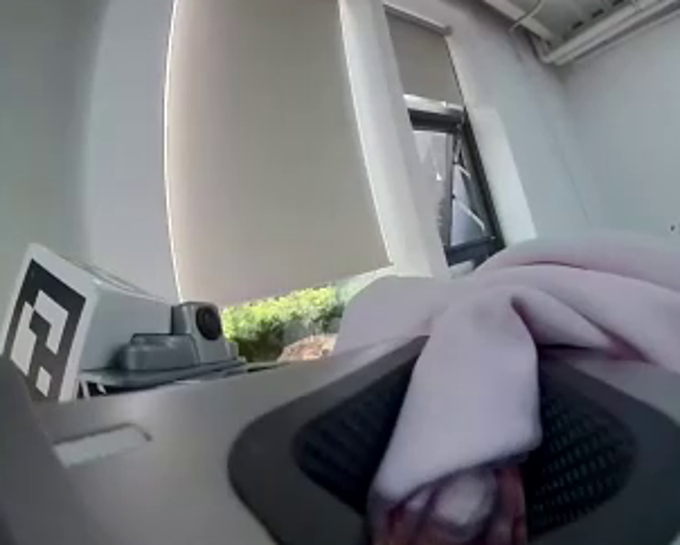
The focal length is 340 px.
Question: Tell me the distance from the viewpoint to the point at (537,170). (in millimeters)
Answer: Roughly 1785 mm

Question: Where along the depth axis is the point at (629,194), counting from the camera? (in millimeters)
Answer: Roughly 2148 mm

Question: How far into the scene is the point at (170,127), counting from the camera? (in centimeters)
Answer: Roughly 107.0 cm

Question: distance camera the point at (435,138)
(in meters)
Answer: Roughly 1.944 m

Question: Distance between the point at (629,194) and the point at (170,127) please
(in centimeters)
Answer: Roughly 318.1 cm

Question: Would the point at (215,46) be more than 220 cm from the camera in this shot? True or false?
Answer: False

